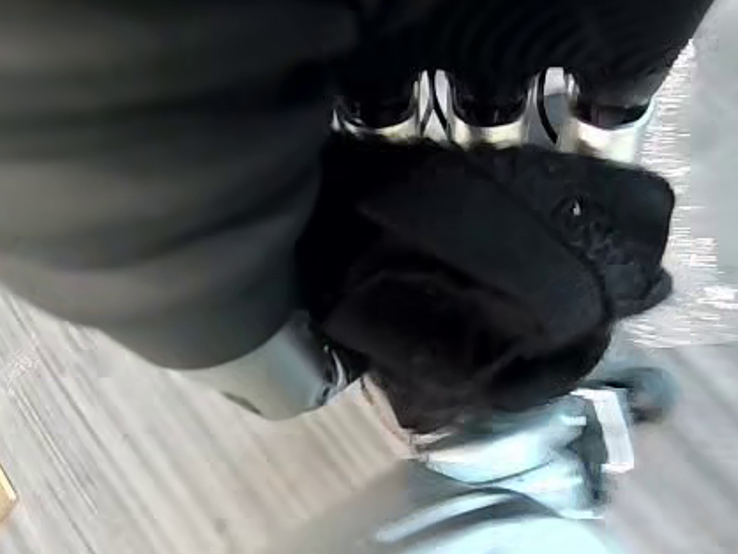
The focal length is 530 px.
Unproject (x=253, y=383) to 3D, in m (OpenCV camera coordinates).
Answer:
(-0.023, 0.021, 0.107)

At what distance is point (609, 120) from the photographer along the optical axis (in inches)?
4.62

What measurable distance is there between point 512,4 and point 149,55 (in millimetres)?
43

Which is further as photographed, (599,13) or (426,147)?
(426,147)

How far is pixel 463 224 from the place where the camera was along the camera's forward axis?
9.6 centimetres

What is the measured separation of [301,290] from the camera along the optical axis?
0.10 metres

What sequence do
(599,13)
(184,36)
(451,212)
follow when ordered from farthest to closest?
(451,212) → (599,13) → (184,36)

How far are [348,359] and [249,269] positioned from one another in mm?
58

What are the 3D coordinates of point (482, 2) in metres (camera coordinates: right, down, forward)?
(0.014, -0.033, 0.067)

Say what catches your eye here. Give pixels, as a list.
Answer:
- black cloth (472, 276)

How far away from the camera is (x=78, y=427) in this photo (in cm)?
80.0

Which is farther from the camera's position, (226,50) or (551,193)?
(551,193)

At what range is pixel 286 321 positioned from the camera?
10.2 centimetres

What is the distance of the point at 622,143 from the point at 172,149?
10.5 cm

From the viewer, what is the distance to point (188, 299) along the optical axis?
7.0cm

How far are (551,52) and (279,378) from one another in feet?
0.25

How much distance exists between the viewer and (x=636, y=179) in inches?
4.36

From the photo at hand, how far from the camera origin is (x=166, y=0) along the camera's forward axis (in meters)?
0.04
